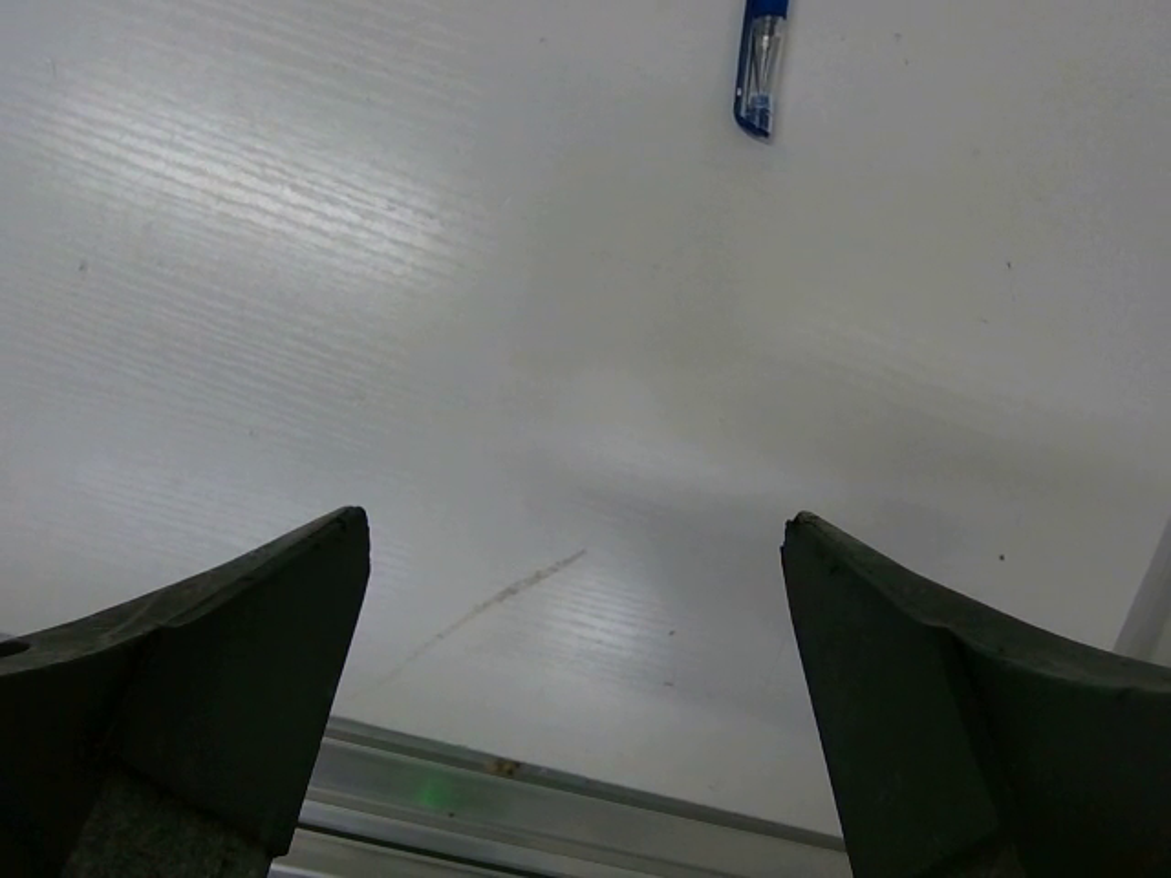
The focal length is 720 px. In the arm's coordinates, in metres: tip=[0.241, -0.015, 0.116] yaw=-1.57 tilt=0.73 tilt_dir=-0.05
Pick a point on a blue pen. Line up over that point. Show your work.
Blue pen: at (771, 35)
Spot straight below the gripper: (574, 446)
Error right in the image ≈ 0.064 m
Error up in the image ≈ 0.133 m
Image right, in the arm's axes = (cos(yaw), sin(yaw)) = (cos(-1.57), sin(-1.57)) = (0.001, -1.000)
Image up, in the arm's axes = (-sin(yaw), cos(yaw)) = (1.000, 0.001)
Move = error right × image right + error up × image up = 0.064 × (0.001, -1.000) + 0.133 × (1.000, 0.001) = (0.133, -0.064) m
Target = tip + move = (0.241, -0.015) + (0.133, -0.064) = (0.374, -0.079) m
Length of the move = √(0.133² + (-0.064)²) = 0.148 m
Lined up to begin with (within 0.02 m)? 0.148 ≥ 0.02, so no
